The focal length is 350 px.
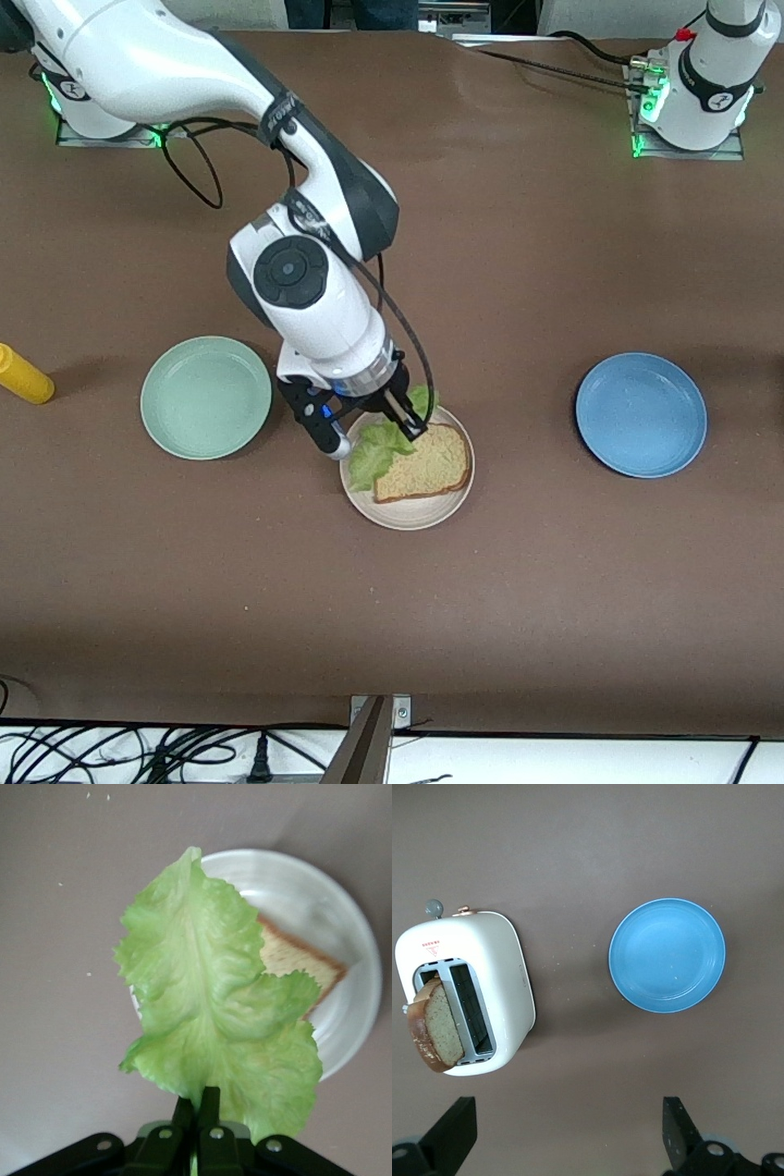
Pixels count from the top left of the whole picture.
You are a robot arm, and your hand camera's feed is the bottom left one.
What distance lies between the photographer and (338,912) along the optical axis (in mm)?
234

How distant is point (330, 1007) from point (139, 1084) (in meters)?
0.219

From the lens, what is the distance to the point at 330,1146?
314mm

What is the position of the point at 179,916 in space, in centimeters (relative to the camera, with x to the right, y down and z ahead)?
(-0.6, -2.6, 14.4)

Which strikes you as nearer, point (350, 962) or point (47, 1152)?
point (350, 962)

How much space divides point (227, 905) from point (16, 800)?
0.284 metres

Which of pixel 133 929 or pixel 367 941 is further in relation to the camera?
pixel 367 941

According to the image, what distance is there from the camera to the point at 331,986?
25.2 centimetres

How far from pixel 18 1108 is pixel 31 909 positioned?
0.266m

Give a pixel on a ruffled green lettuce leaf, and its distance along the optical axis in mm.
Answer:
(209, 1025), 148 mm

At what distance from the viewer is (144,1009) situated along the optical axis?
146 mm

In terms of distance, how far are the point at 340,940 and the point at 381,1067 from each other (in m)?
0.117

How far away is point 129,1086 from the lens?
1.254 ft

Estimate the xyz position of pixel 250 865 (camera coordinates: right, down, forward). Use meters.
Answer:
(0.039, -0.081, 0.245)

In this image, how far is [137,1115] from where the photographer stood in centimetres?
39.1

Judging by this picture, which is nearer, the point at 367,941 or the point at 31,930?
the point at 367,941

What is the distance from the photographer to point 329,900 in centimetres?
23.3

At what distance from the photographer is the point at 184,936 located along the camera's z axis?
144mm
